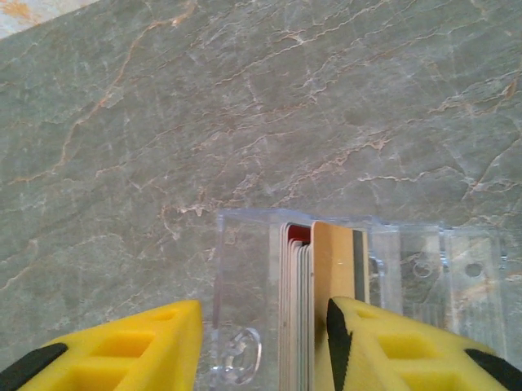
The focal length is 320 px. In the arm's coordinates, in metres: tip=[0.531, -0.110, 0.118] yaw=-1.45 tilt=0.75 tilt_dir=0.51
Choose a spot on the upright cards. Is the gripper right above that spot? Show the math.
Upright cards: pixel (300, 303)
Where the gripper would land: (271, 311)
Gap right in the image: about 0.009 m
Gap up in the image: about 0.003 m
Image right, in the arm's axes = (cos(yaw), sin(yaw)) = (cos(-1.45), sin(-1.45)) = (0.121, -0.993)
Image up, in the arm's axes = (-sin(yaw), cos(yaw)) = (0.993, 0.121)
Move = gap right * image right + gap up * image up = 0.009 * (0.121, -0.993) + 0.003 * (0.993, 0.121) = (0.004, -0.009) m
Goal = tip + move = (0.531, -0.110) + (0.004, -0.009) = (0.535, -0.119) m
Length of the move = sqrt(0.004^2 + (-0.009)^2) = 0.010 m
Lined up (within 0.02 m)? 0.010 < 0.02, so yes
